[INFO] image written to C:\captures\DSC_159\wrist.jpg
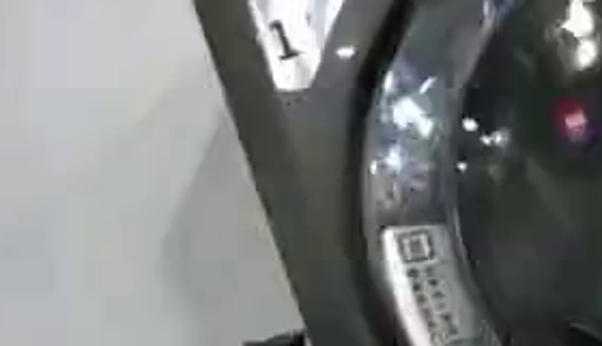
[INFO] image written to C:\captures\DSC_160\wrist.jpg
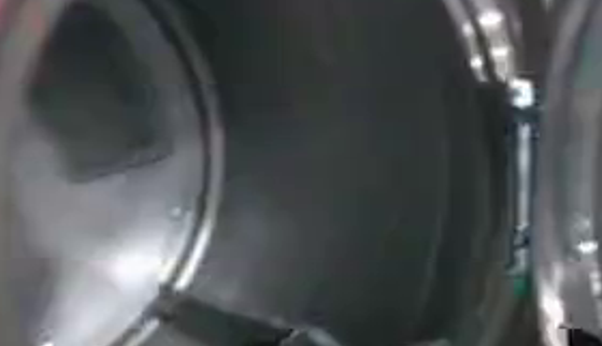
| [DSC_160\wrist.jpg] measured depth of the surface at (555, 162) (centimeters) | 57.3 |
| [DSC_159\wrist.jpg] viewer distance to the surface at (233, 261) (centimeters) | 127.9 |
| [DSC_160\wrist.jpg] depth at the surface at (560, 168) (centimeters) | 57.5 |
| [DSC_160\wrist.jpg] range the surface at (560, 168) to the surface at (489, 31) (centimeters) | 13.1 |
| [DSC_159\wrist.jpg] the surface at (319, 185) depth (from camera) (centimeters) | 57.3 |
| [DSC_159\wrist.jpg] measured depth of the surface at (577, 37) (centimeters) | 59.6 |
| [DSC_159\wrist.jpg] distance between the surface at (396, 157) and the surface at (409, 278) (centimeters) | 10.0 |
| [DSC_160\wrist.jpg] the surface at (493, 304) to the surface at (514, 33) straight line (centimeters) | 22.4 |
